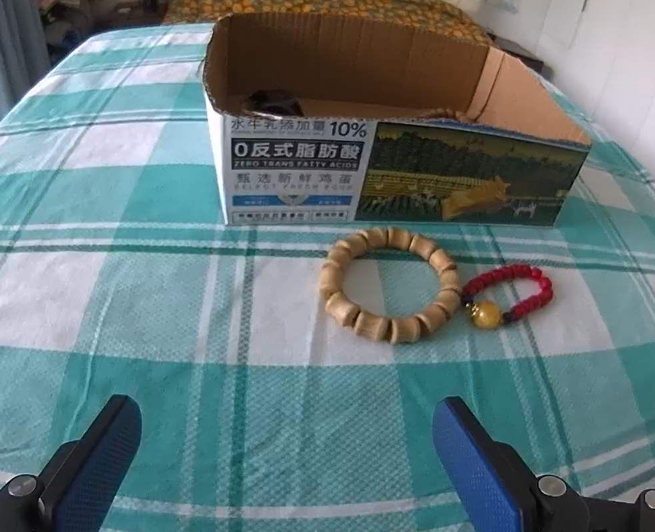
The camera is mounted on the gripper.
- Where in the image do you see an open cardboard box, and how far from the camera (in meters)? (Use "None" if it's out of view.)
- column 395, row 169, 0.251 meters
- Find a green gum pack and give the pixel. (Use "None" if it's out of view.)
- None
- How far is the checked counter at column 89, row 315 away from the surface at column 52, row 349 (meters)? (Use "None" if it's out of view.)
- 0.029 meters.
